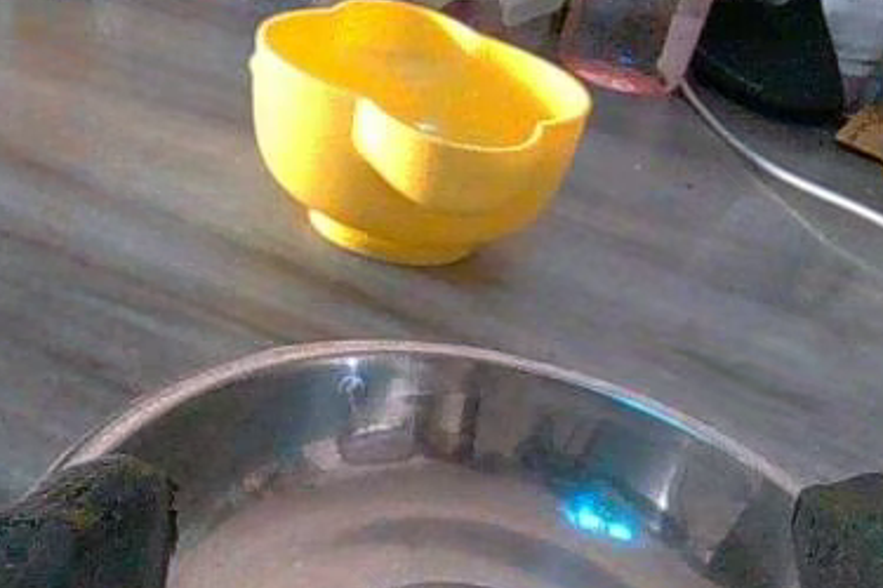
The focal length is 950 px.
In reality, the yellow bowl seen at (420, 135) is 94 mm wide.
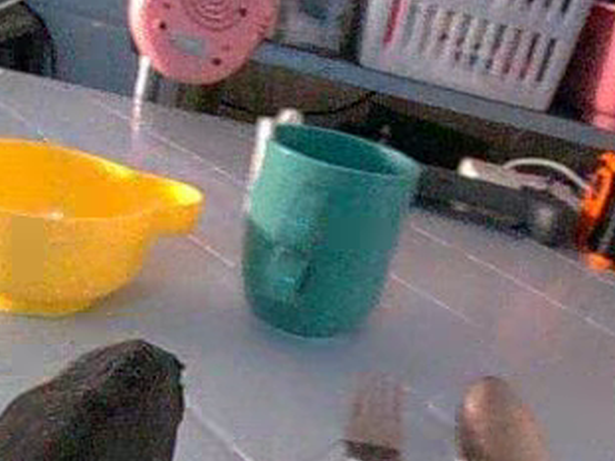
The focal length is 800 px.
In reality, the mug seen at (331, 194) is 70 mm wide.
